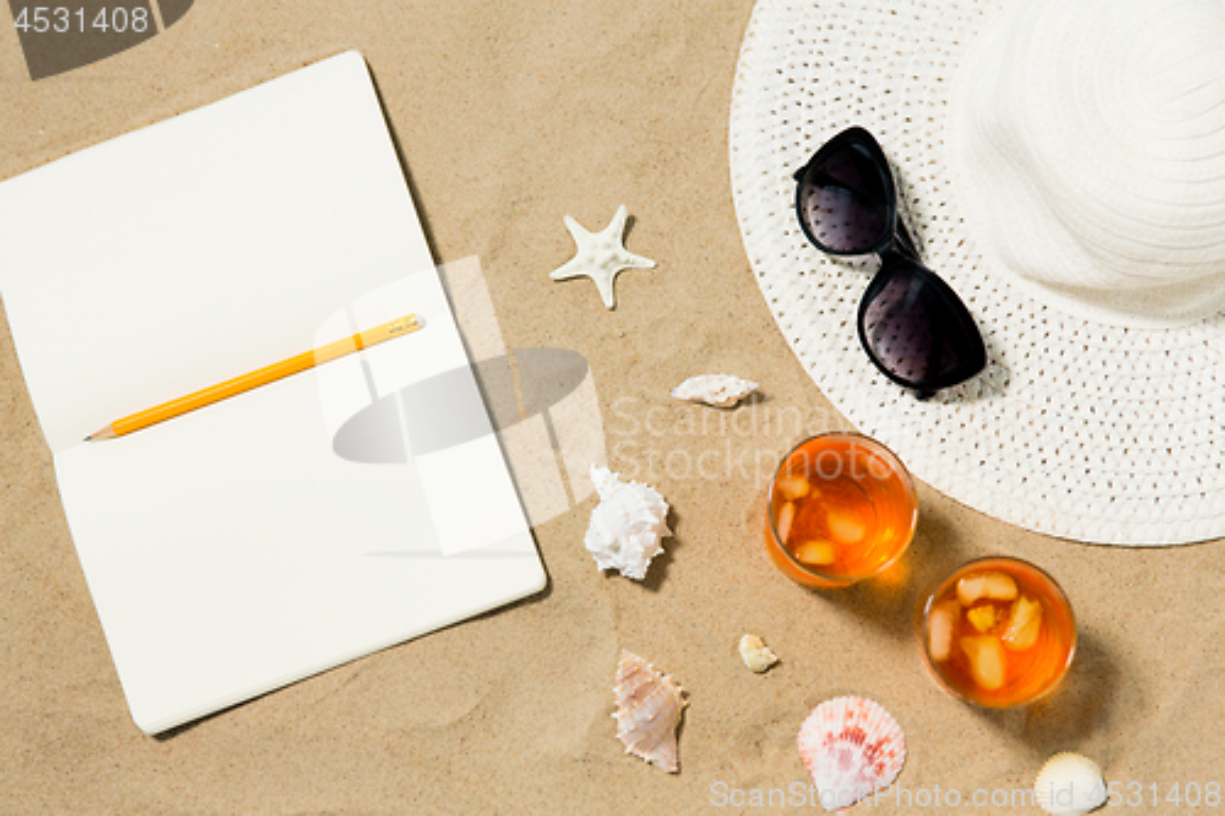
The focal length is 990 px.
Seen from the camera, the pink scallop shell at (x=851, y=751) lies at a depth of 50.7 cm.
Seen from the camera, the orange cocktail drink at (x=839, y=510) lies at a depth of 48.9 cm.
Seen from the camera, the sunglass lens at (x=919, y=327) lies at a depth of 47.9 cm.
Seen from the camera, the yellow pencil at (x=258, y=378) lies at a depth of 50.6 cm.
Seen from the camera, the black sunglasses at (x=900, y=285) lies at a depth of 48.0 cm.
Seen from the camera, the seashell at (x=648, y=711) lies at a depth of 50.7 cm.
